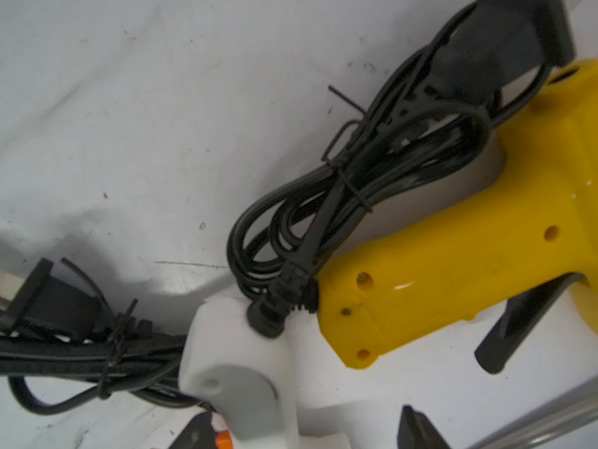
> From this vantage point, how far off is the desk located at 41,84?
The distance between the lens and the desk located at 41,84 is 10.3 cm.
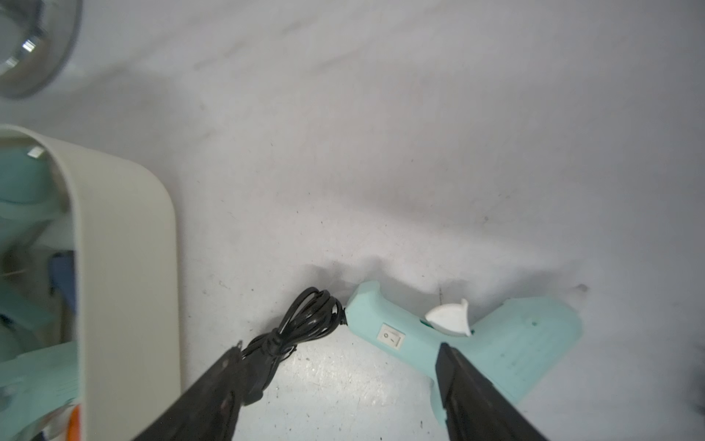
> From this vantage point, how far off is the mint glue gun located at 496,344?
The distance between the lens and the mint glue gun located at 496,344 is 14.2 cm.
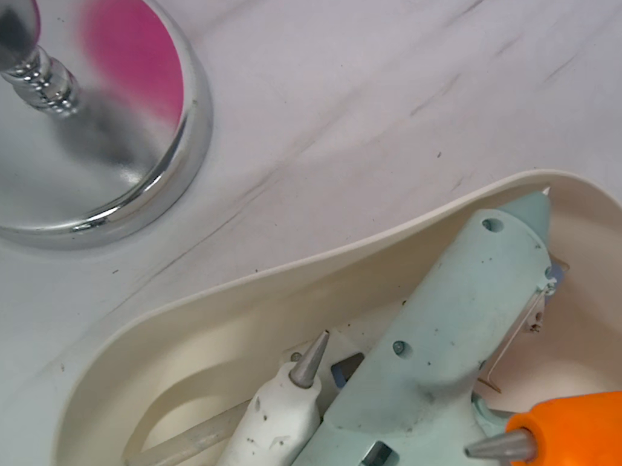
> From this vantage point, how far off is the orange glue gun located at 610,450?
The distance between the lens and the orange glue gun located at 610,450 is 11.5 cm.
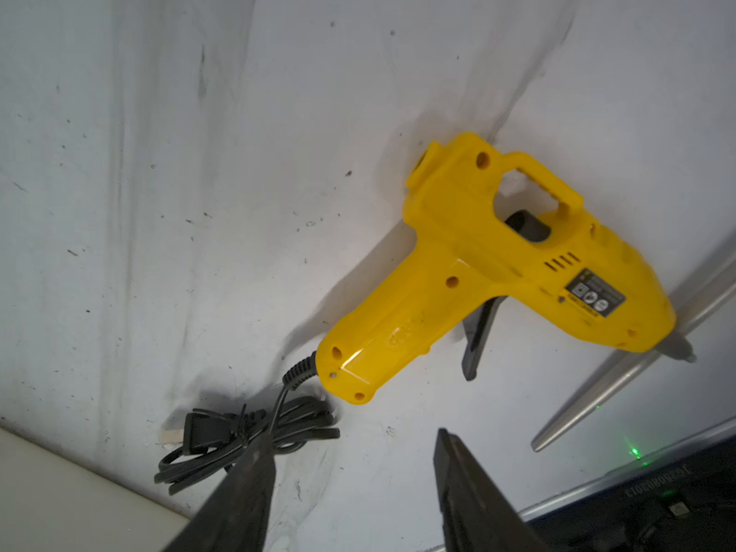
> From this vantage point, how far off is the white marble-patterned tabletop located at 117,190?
The distance between the lens and the white marble-patterned tabletop located at 117,190 is 13.0 cm.
